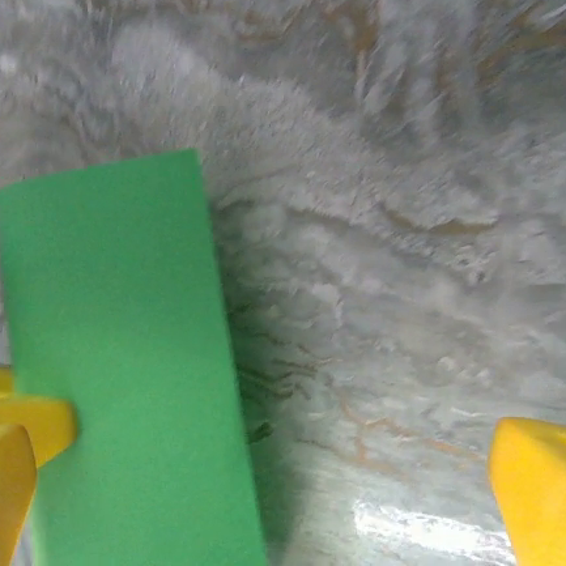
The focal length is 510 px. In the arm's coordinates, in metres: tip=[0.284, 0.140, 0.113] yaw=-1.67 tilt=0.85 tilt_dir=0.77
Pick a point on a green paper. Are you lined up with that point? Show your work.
Green paper: pixel (119, 331)
Where the gripper would land, going straight down: (456, 373)
Offset right in the picture ≈ -0.102 m
Offset up in the picture ≈ 0.014 m
Picture right, in the arm's axes = (cos(yaw), sin(yaw)) = (cos(-1.67), sin(-1.67)) = (-0.099, -0.995)
Picture up, in the arm's axes = (-sin(yaw), cos(yaw)) = (0.995, -0.099)
Move = offset right · picture right + offset up · picture up = -0.102 · (-0.099, -0.995) + 0.014 · (0.995, -0.099) = (0.024, 0.100) m
New position = tip + move = (0.284, 0.140) + (0.024, 0.100) = (0.308, 0.240) m
Length of the move = √(0.024² + 0.100²) = 0.103 m
Lined up (within 0.02 m)? 0.103 ≥ 0.02, so no
